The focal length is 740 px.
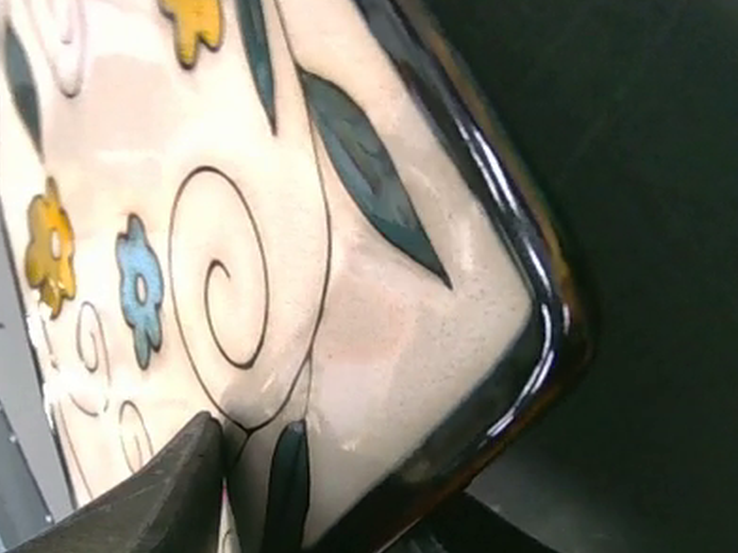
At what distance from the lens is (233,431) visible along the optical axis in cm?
13.9

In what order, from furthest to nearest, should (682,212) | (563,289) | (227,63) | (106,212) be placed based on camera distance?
(106,212)
(227,63)
(682,212)
(563,289)

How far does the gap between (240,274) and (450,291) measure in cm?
5.4

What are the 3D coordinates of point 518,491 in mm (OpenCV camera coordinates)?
(27, 39, 133)

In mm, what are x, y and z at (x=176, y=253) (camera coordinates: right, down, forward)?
(-41, -5, 157)

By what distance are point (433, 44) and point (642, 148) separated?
0.109 feet

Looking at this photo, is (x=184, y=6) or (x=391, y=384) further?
(x=184, y=6)

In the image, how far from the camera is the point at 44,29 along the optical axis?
0.211 m

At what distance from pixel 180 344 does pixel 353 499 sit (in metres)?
0.070

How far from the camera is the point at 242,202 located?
0.426 ft

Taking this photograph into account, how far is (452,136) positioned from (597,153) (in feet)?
0.101

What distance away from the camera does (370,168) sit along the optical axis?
0.099 meters

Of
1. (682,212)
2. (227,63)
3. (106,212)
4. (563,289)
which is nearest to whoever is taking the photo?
(563,289)

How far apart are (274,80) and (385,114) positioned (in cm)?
2.7

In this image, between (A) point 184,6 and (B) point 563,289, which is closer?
(B) point 563,289

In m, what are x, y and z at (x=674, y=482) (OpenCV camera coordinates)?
(0.045, 0.030, 0.110)

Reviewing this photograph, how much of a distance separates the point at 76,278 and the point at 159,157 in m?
0.080

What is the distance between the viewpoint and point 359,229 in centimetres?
10.3

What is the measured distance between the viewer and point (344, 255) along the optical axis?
106 mm

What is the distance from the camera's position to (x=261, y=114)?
12.0cm

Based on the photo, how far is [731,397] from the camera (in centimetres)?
10.1

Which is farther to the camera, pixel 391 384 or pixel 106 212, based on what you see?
pixel 106 212

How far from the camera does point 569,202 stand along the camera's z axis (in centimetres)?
11.4
